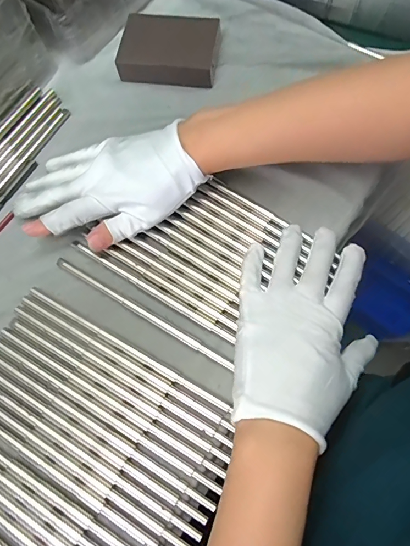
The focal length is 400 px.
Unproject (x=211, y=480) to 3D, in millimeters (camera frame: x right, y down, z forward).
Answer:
(4, 147, 282)

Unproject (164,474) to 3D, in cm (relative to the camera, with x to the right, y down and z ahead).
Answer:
(-2.9, 14.3, 28.3)

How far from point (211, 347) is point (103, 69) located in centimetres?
31.6

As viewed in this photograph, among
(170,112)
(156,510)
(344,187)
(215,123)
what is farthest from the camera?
(170,112)

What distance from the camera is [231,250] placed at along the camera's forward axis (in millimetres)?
339

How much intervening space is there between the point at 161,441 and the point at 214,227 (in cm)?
17.8

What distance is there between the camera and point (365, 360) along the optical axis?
1.036 feet

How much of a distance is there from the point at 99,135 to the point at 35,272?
15.6cm

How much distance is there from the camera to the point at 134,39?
40.4 cm

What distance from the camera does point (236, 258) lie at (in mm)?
335

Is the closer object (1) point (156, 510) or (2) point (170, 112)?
(1) point (156, 510)

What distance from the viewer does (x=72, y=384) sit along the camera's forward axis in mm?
309

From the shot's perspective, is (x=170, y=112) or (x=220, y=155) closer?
(x=220, y=155)

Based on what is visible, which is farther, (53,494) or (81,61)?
(81,61)

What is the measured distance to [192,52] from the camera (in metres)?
0.396

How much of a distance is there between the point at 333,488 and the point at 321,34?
1.338 ft

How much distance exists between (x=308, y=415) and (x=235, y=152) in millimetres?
204

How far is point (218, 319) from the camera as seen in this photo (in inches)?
12.59

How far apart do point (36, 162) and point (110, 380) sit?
225mm

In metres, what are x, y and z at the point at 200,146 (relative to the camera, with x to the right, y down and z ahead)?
(-0.003, -0.101, 0.316)

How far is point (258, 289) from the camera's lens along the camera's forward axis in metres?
0.307

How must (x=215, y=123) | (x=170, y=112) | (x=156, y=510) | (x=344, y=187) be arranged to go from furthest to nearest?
(x=170, y=112), (x=344, y=187), (x=215, y=123), (x=156, y=510)

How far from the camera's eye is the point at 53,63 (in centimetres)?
42.6
